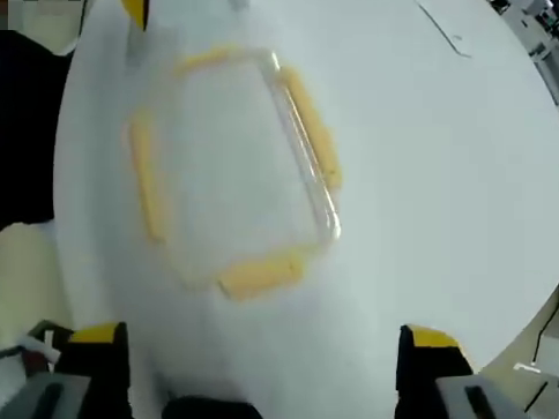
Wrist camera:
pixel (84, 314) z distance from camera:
16.0 centimeters
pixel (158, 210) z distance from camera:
18.0 centimeters
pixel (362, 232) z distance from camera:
19.0 centimeters
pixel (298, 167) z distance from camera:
19.3 centimeters
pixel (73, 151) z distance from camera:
18.0 centimeters
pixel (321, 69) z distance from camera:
21.0 centimeters
